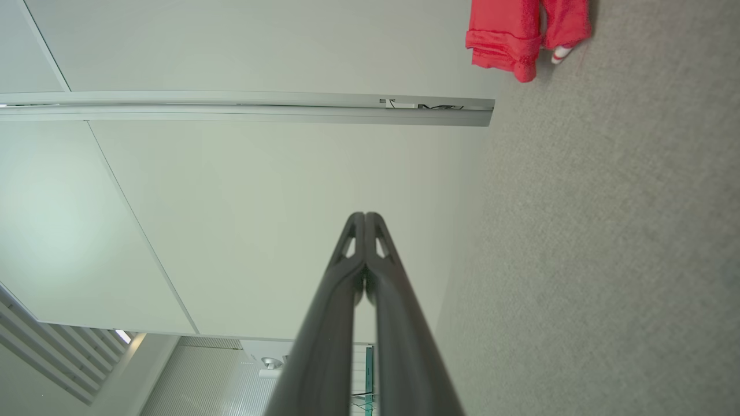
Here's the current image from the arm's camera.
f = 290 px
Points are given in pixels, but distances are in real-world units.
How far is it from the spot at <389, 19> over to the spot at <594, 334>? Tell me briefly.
Straight line: 60.0 centimetres.
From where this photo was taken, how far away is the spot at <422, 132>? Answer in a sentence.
It's roughly 69.0 centimetres from the lens.
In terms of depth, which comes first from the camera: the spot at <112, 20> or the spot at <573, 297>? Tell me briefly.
The spot at <573, 297>, by the look of it.
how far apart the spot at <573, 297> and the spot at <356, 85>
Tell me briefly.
57.6 centimetres or so.
